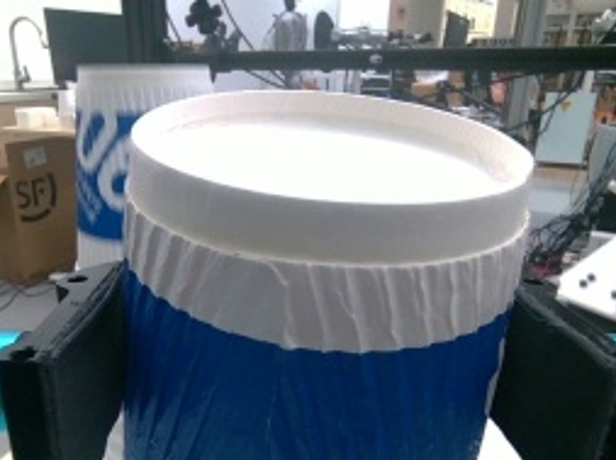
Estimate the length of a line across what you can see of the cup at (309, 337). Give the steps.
Physical size: about 5.7 cm
Edge pixels: (129, 336), (501, 339)
Apparent size = sqrt((501 - 129)^2 + (339 - 336)^2) = 372 px
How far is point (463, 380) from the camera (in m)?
0.076
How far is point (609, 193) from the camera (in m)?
2.423
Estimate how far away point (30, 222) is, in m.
2.433
